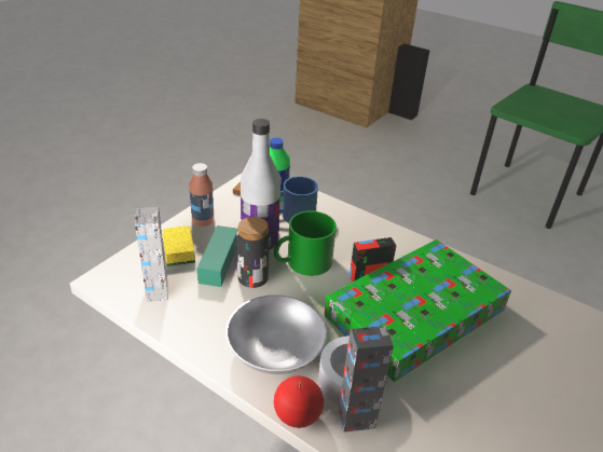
Question: What is the distance between the camera and the spot at 394,291? Reply in plain English.
Answer: Estimated at 40.9 inches.

Question: Give me the depth of the spot at 473,290. Reply in plain English.
Answer: 41.5 inches from the camera.

Question: How far is the mug near 306,249 to the block near 217,256? Reply in plain English.
Answer: Somewhere around 6.8 inches.

Question: Give me the depth of the box near 365,378. Reply in plain English.
Answer: 31.2 inches, roughly.

